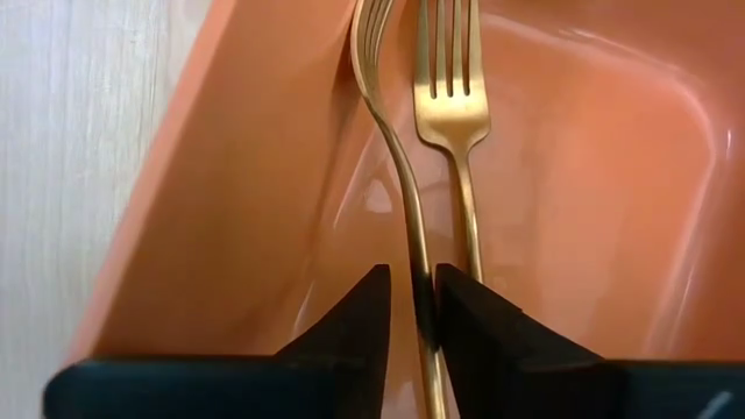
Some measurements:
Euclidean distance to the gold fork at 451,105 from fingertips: 2.3 inches
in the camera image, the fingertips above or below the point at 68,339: above
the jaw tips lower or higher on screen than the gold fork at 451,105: lower
